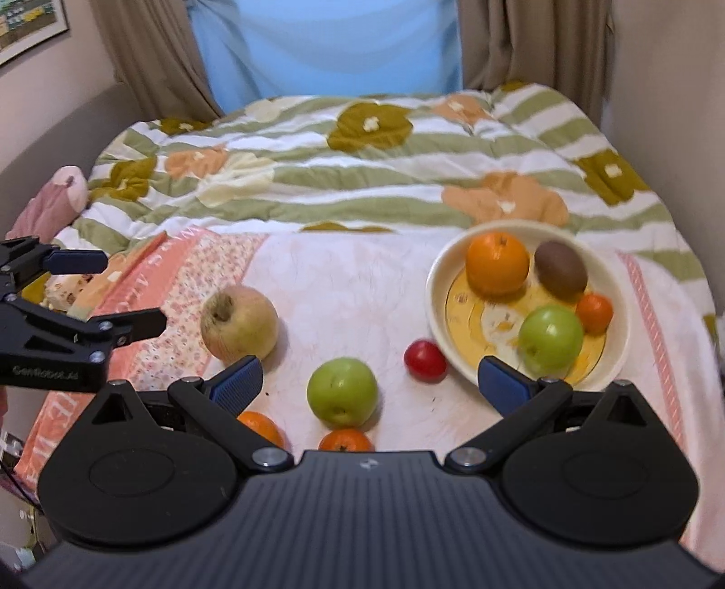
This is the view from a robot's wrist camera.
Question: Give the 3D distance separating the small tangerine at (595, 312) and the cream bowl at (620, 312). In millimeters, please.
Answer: approx 35 millimeters

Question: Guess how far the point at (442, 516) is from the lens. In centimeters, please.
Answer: 4.2 centimeters, roughly.

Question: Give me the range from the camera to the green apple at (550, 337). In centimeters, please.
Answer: Close to 22.7 centimeters.

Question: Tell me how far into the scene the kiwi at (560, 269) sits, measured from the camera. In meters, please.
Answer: Depth: 0.283 meters.

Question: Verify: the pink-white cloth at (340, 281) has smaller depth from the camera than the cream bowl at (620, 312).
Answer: no

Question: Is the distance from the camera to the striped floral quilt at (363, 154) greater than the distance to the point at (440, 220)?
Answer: yes

